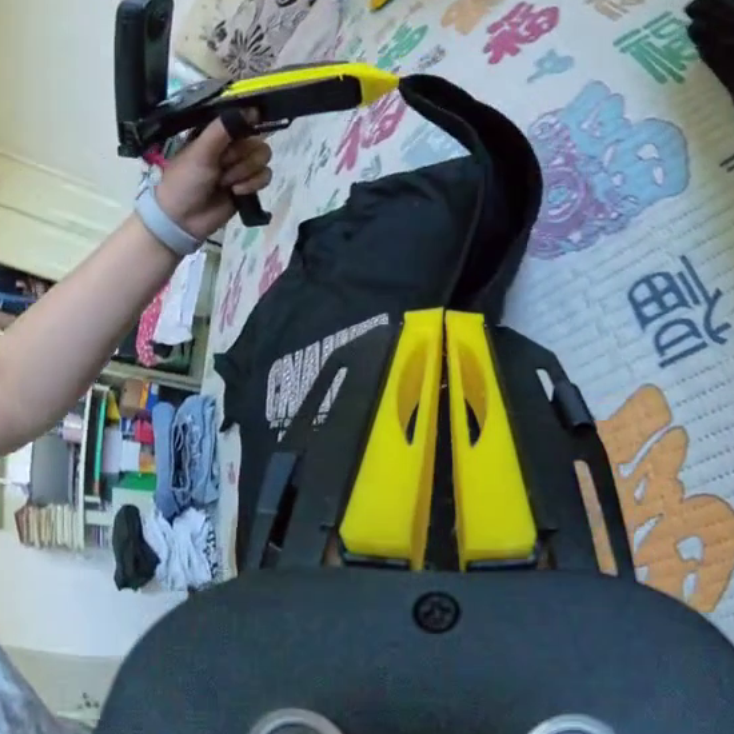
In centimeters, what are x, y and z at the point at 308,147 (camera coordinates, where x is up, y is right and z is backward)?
(52.8, -16.3, -82.7)

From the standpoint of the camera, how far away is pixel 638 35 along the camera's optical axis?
0.212 metres

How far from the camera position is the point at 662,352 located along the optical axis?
0.198 meters

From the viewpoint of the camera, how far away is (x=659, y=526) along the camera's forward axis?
0.182m

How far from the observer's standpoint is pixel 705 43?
141 mm

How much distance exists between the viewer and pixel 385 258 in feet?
1.477

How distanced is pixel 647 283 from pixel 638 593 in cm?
24.8

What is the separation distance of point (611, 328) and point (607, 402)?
0.054 metres

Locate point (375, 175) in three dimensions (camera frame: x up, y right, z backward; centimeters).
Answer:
(28.8, 0.4, -52.4)

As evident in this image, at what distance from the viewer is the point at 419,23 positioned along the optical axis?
21.93 inches

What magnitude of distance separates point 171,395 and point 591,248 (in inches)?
108.97

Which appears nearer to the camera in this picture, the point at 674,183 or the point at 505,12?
the point at 674,183

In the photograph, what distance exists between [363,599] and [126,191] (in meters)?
3.184

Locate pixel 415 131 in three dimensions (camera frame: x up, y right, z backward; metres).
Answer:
(0.335, 0.058, -0.467)

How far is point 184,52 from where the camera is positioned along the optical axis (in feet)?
4.787

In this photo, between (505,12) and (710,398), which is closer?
(710,398)

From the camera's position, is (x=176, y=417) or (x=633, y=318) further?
(x=176, y=417)

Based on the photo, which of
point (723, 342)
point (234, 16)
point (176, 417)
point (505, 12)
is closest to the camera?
point (723, 342)

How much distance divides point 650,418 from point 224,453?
86.4cm

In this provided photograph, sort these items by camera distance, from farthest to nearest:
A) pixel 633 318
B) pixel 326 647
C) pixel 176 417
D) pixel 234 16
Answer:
1. pixel 234 16
2. pixel 176 417
3. pixel 633 318
4. pixel 326 647

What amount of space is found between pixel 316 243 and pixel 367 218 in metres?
0.134

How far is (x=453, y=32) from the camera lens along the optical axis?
1.501 feet

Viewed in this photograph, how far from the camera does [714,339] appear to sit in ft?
0.559
